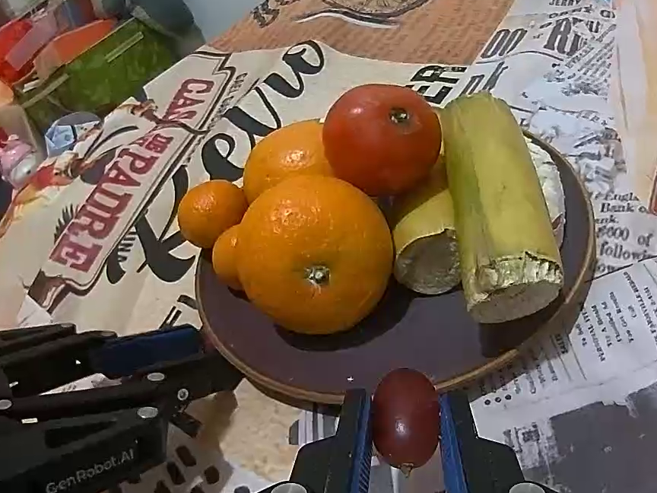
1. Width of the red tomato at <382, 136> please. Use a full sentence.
The real-world width of the red tomato at <382, 136> is close to 5 cm.
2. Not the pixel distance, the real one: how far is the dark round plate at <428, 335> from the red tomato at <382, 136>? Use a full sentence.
The actual distance between the dark round plate at <428, 335> and the red tomato at <382, 136> is close to 8 cm.
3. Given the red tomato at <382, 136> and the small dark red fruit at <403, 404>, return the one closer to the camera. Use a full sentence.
In the comparison between the red tomato at <382, 136> and the small dark red fruit at <403, 404>, the closer to the camera is the small dark red fruit.
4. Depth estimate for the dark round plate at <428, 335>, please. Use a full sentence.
Measured from the camera, the dark round plate at <428, 335> is 19 cm away.
